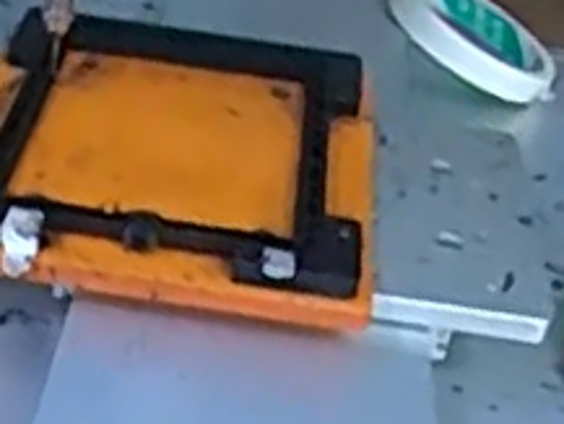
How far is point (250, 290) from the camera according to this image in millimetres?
479

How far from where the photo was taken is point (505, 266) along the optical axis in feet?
1.768

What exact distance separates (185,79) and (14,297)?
12.4 centimetres

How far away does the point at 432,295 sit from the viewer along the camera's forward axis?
20.46 inches

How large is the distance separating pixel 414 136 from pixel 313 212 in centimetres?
11.7

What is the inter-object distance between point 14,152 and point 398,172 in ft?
0.500

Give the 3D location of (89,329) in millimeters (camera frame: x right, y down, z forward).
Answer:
(-62, 37, 474)

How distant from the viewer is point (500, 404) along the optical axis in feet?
1.743

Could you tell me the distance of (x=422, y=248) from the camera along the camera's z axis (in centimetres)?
53.8

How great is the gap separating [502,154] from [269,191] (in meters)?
0.121

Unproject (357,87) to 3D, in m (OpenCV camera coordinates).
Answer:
(0.030, -0.050, 0.616)

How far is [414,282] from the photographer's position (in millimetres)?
520

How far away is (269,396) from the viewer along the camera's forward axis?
459mm

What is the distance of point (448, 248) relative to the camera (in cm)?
54.2

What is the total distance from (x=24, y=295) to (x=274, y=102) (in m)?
0.131

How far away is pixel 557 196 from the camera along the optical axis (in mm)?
686

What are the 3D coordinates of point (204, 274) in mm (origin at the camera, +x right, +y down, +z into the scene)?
(-25, 20, 483)
